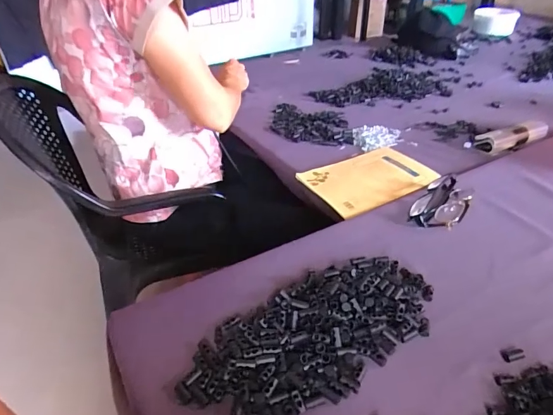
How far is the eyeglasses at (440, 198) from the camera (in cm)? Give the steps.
Edges: (455, 178), (419, 226)
True span: about 8.9 cm
Apparent span = sqrt((455 - 419)^2 + (226 - 178)^2) = 60 px
Focal length: about 390 px
Distance = focal length * true span / apparent span = 390 * 8.9 / 60 = 57.9 cm
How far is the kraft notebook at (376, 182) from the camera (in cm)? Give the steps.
Edges: (296, 178), (440, 174)
True span: about 24.3 cm
Apparent span = sqrt((440 - 296)^2 + (178 - 174)^2) = 144 px
Distance = focal length * true span / apparent span = 390 * 24.3 / 144 = 65.8 cm
